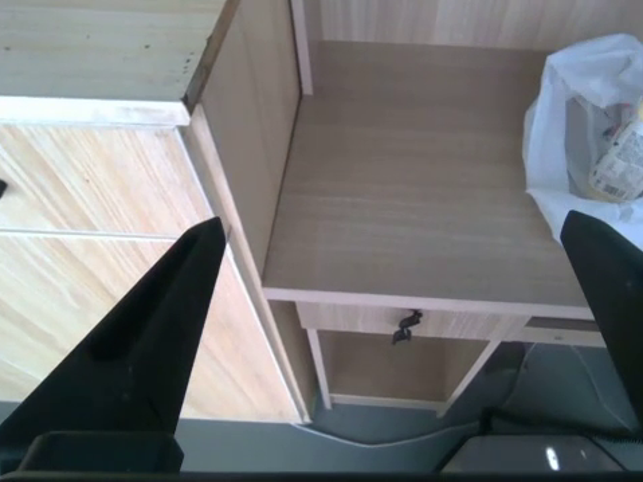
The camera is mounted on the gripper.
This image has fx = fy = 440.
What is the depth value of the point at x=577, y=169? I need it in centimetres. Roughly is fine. 57 centimetres
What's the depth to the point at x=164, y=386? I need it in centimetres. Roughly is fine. 9 centimetres
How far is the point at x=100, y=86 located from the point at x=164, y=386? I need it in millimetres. 257 millimetres
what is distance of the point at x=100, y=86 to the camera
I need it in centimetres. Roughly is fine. 29 centimetres
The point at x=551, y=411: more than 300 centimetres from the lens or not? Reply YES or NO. NO
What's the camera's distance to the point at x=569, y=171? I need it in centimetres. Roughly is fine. 57 centimetres
